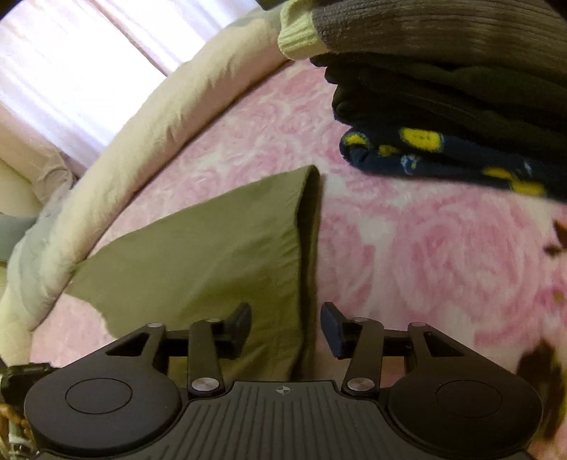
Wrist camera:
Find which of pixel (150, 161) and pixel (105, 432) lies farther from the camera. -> Pixel (150, 161).
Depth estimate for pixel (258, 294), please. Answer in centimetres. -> About 21.8 centimeters.
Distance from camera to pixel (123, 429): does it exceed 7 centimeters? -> No.
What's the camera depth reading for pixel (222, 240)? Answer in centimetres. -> About 27.9 centimeters.
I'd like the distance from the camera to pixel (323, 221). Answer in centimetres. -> About 22.1 centimeters.
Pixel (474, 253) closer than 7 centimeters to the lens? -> No.
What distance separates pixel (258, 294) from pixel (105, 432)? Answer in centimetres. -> About 18.6 centimeters.
